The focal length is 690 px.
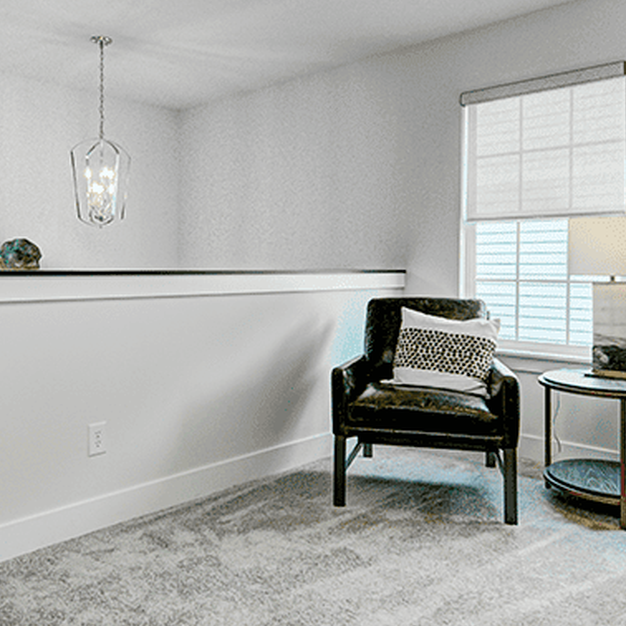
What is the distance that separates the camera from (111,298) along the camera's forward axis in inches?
106

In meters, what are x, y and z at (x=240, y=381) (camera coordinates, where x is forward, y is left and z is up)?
(3.32, 0.35, -0.33)

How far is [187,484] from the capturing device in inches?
120

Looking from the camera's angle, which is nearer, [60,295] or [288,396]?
[60,295]

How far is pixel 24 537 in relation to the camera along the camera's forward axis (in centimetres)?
245

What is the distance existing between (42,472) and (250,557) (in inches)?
32.6

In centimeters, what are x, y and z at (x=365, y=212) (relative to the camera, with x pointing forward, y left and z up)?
(459, -34, 68)

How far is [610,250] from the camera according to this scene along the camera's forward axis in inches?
124

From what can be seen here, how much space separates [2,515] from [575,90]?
341 cm

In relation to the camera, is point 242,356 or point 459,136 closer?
point 242,356

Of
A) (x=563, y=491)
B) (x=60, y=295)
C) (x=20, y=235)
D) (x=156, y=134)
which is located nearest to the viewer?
(x=60, y=295)

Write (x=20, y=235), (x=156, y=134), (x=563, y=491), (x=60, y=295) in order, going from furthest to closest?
(x=156, y=134) > (x=20, y=235) > (x=563, y=491) > (x=60, y=295)

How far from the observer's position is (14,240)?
472 cm

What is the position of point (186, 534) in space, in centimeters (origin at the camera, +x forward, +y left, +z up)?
(268, 50, -85)

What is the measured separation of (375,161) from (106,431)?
263 centimetres

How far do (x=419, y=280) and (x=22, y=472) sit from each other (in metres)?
2.69

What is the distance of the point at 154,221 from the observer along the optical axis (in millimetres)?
5788

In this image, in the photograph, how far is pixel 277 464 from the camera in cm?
353

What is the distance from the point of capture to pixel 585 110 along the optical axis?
3.71 meters

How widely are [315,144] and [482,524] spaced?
291 cm

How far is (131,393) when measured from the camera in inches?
111

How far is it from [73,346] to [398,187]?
2.52m
